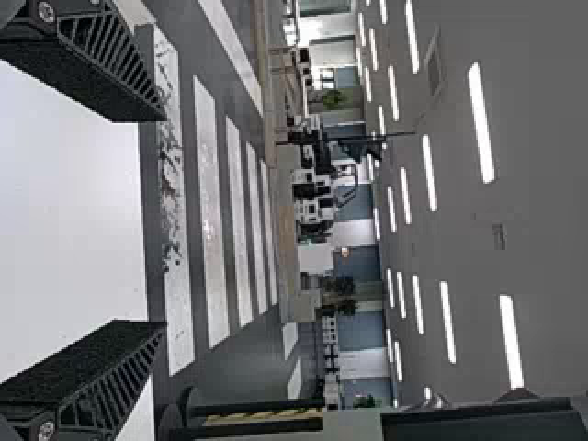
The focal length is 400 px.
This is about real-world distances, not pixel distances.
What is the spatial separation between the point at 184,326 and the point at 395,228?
827.8 cm

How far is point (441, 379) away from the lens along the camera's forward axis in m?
6.770

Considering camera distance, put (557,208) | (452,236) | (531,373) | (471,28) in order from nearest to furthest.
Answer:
(557,208) < (531,373) < (471,28) < (452,236)

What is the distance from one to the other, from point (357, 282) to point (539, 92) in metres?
11.141

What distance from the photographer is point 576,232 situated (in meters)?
2.665

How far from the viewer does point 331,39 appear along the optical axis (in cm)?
1260.6

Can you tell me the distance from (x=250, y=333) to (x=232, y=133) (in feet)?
7.361

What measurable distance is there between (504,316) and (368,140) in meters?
3.623

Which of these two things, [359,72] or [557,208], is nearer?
[557,208]

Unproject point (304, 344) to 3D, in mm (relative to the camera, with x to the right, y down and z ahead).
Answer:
(240, 2920, 9392)

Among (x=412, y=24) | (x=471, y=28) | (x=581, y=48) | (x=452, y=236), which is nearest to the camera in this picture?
(x=581, y=48)

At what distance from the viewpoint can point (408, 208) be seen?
844.7 centimetres

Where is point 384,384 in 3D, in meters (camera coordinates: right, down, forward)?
(3.035, 5.495, 13.204)

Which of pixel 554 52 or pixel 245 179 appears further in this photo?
pixel 245 179

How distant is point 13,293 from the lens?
43.5 cm

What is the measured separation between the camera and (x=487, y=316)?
175.76 inches

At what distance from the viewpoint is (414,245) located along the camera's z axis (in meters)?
8.239

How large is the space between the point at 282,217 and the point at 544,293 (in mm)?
4858

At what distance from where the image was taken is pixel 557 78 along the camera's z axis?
106.96 inches

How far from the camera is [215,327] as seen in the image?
130.45 inches

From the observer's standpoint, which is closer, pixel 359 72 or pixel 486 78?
pixel 486 78

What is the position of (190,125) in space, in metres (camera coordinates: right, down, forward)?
(-0.816, -0.746, 3.166)

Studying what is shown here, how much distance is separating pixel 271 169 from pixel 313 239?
11.051 feet
